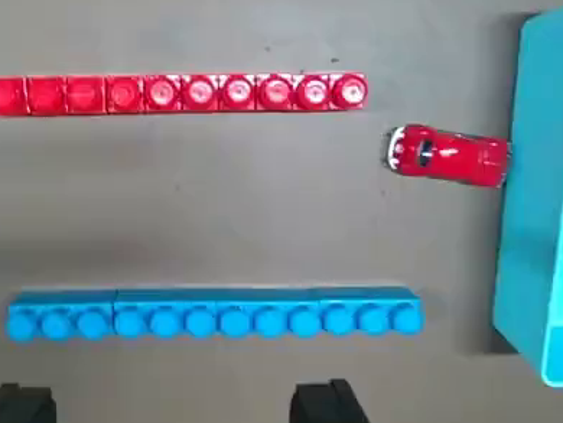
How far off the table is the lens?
51.6 cm

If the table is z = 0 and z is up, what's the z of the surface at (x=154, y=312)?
4.8 cm

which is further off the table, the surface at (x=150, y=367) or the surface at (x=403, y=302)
the surface at (x=403, y=302)

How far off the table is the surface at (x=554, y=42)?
8.2 cm

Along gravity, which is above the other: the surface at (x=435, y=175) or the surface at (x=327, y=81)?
the surface at (x=327, y=81)

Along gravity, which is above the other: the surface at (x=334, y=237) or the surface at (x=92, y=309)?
the surface at (x=92, y=309)

